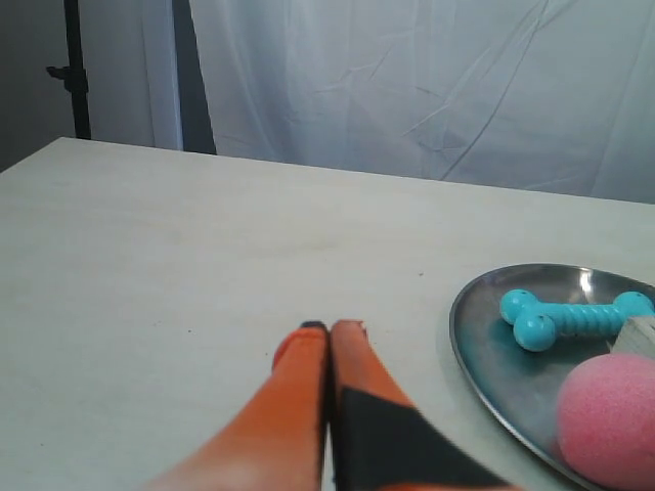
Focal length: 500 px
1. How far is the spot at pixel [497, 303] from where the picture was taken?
Estimated at 45.6 centimetres.
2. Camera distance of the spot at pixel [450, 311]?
I'd say 42.7 centimetres.
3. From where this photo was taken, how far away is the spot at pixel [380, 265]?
50.3 centimetres from the camera.
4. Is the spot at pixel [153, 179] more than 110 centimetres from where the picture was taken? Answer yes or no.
No.
